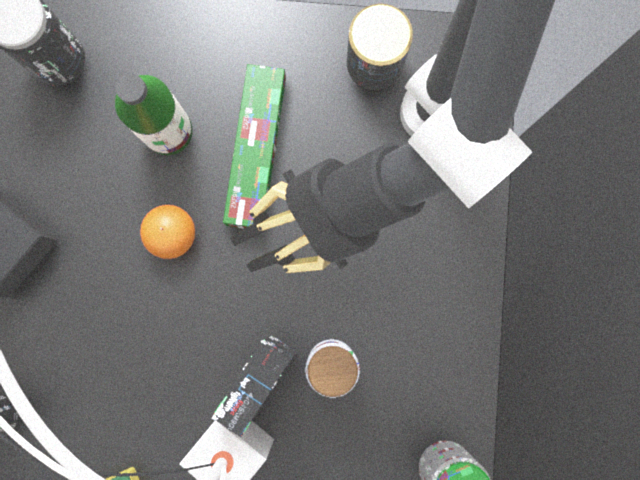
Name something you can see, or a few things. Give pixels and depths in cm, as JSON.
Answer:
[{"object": "bottle", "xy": [152, 113], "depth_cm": 84.1}]

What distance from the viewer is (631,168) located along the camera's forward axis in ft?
3.40

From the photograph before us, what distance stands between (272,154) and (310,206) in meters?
0.32

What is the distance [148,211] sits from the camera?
38.88 inches

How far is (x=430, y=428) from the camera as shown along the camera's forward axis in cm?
96.1

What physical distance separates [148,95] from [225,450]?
38.8cm

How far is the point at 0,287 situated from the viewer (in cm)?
92.9

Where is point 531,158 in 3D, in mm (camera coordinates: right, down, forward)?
(429, -165, 1567)

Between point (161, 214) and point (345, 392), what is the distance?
307 mm

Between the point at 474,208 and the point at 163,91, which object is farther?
the point at 474,208

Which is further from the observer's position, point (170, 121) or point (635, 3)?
point (635, 3)

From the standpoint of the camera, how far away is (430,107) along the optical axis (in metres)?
0.88

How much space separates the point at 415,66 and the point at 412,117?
0.08m

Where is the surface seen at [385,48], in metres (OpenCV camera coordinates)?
(0.076, -0.221, 0.892)

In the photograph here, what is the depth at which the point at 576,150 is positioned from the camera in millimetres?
1278

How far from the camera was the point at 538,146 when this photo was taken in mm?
1520

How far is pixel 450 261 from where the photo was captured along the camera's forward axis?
0.98 meters

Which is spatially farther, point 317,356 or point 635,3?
point 635,3
